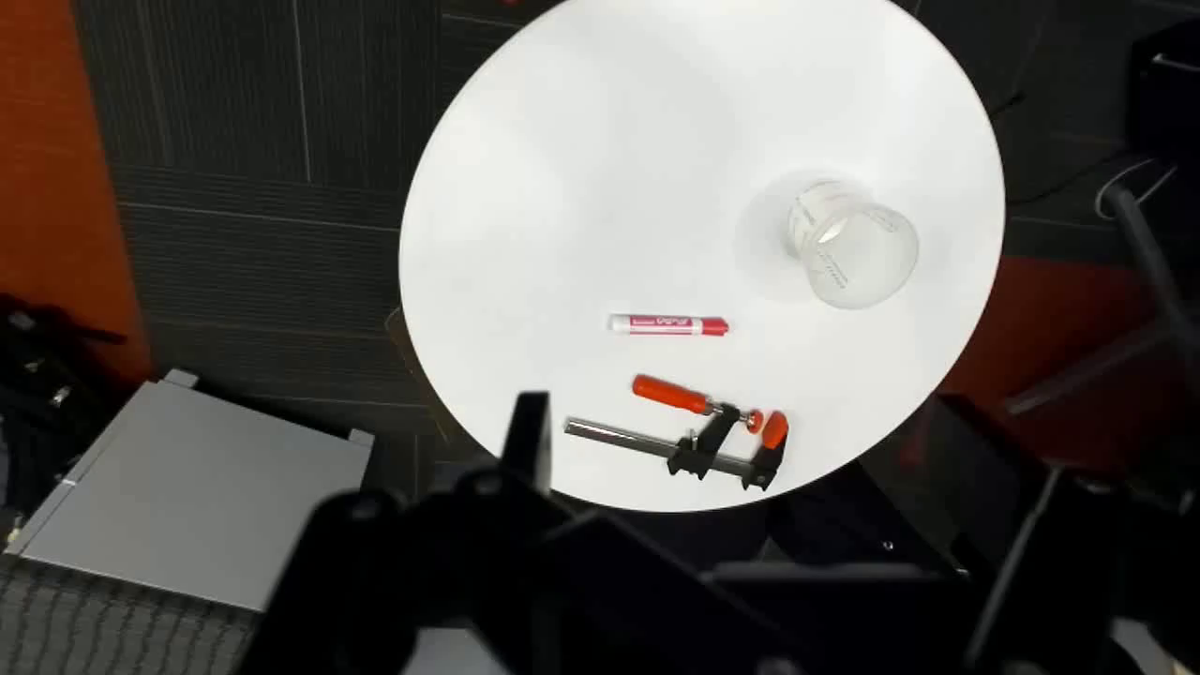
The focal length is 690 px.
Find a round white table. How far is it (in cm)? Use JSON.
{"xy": [581, 169], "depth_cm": 62.4}
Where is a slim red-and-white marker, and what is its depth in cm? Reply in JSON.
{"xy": [667, 325], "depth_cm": 71.5}
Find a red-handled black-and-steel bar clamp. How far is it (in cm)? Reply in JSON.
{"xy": [694, 457], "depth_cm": 79.2}
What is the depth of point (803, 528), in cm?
109.5
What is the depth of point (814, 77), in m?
0.597
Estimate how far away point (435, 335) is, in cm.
70.5
